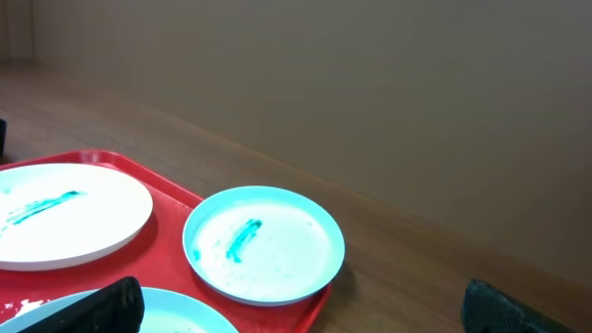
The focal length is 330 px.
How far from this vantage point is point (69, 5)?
0.79m

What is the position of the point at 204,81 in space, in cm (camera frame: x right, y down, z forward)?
(-19.1, -17.9, 70.5)

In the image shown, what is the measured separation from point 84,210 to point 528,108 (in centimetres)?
62.7

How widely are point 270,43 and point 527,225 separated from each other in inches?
21.76

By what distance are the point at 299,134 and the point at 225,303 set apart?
0.40 m

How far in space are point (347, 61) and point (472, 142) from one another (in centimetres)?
25.0

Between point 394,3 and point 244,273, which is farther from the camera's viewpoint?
point 394,3

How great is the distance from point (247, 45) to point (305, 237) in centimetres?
40.7

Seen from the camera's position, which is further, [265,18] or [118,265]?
[265,18]

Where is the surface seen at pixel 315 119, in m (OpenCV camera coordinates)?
(0.037, -0.090, 0.634)

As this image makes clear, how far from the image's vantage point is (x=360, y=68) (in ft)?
1.89

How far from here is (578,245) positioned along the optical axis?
20.55 inches

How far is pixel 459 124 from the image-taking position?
1.775 feet

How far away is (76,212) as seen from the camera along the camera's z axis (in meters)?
0.38

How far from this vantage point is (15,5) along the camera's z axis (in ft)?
2.68

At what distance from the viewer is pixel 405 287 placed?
1.367 ft

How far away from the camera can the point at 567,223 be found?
0.52 metres

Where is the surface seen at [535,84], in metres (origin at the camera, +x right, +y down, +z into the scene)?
(0.356, -0.122, 0.486)

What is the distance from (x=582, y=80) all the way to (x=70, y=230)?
685 millimetres

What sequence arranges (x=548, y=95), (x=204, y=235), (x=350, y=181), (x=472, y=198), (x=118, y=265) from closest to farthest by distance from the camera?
(x=118, y=265) → (x=204, y=235) → (x=548, y=95) → (x=472, y=198) → (x=350, y=181)

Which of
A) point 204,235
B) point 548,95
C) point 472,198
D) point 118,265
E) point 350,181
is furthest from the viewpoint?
point 350,181

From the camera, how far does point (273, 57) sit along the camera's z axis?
633 millimetres
